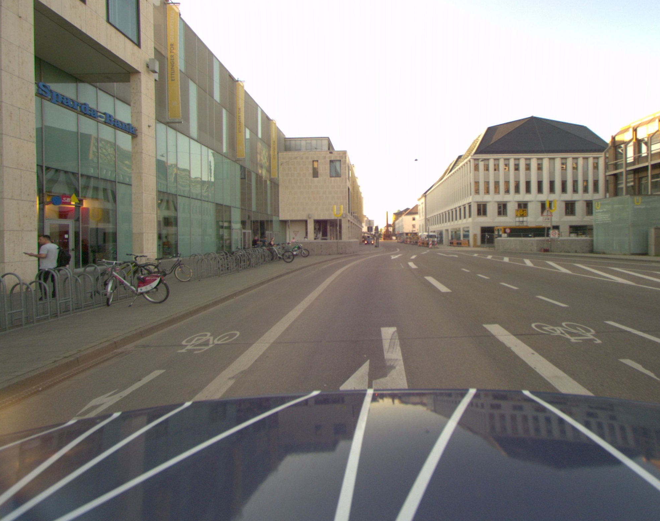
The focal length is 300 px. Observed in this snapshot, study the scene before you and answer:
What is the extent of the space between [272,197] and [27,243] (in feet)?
116

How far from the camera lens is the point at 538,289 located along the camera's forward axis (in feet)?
25.2

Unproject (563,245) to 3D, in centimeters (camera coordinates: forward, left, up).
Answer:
(2171, -1854, 115)

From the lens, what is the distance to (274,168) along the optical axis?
40663 millimetres

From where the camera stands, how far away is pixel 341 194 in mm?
43100

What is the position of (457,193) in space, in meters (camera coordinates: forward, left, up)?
(49.02, -22.00, 11.55)

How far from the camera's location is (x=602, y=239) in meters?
20.2

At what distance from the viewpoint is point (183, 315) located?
7009 millimetres

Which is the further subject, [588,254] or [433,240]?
[433,240]

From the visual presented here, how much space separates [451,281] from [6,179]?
13.6 meters

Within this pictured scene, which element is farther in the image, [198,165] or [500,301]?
[198,165]

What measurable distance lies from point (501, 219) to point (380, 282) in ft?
125

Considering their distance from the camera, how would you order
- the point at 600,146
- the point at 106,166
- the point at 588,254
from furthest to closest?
the point at 600,146, the point at 588,254, the point at 106,166

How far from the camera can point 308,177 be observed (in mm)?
43666

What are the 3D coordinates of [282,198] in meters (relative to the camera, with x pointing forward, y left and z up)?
(44.50, 6.64, 8.97)

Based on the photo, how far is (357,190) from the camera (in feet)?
190

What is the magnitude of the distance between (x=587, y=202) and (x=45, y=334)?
5334 centimetres

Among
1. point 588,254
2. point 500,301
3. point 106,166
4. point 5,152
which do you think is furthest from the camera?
point 588,254

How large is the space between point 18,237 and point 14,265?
32.3 inches

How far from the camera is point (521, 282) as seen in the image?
344 inches

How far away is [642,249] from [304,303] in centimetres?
2368

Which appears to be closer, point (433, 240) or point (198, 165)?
point (198, 165)

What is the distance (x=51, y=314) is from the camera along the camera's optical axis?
8.03 metres
